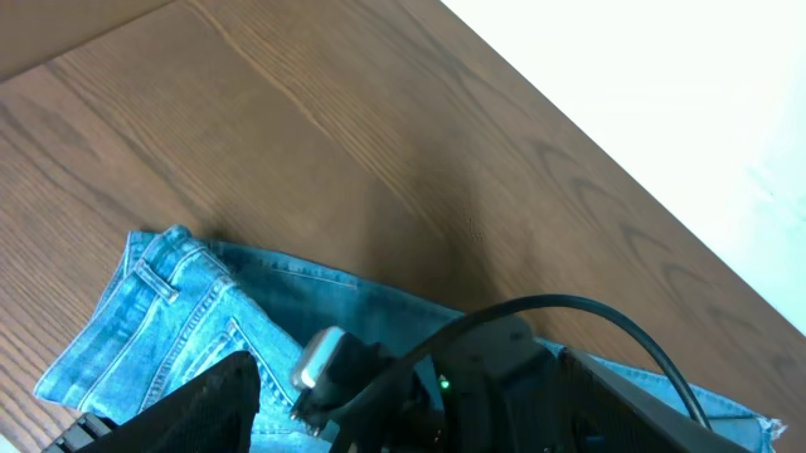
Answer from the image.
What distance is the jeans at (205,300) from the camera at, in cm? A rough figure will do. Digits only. 38
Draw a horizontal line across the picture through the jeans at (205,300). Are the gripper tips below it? yes
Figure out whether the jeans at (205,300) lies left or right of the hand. left
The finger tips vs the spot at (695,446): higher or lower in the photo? higher
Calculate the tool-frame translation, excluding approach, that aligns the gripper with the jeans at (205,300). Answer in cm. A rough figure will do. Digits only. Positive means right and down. -19, 16
